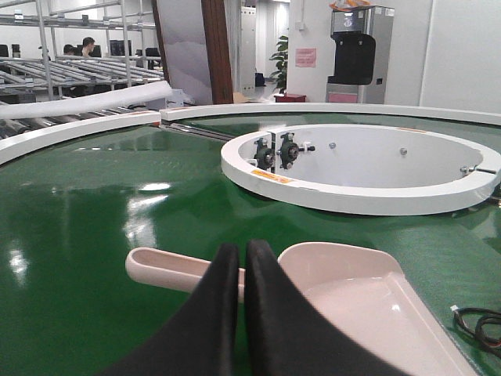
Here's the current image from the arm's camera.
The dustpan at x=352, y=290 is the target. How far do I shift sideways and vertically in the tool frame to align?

Right by 12.5 cm, down by 20.3 cm

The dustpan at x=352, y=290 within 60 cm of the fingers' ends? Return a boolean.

True

